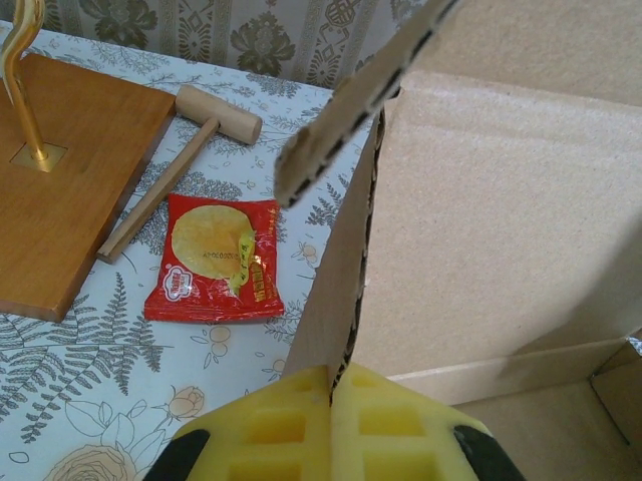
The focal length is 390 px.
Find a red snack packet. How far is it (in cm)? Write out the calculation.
Position in the image: (217, 275)
Edges: (163, 257), (276, 262)
Apparent size = √((276 - 163)² + (262 - 257)²) = 113 px
True size ≈ 7.7 cm
Depth = focal length · true size / apparent size = 390 · 7.7 / 113 = 26.6 cm
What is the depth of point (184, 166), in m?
0.30
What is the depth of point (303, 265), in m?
0.30
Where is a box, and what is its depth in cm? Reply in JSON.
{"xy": [496, 301], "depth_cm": 17.2}
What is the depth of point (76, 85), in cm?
31.3
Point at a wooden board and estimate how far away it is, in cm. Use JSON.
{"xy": [58, 214], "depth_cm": 24.5}
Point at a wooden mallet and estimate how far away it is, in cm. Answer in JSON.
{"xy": [197, 105], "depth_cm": 33.4}
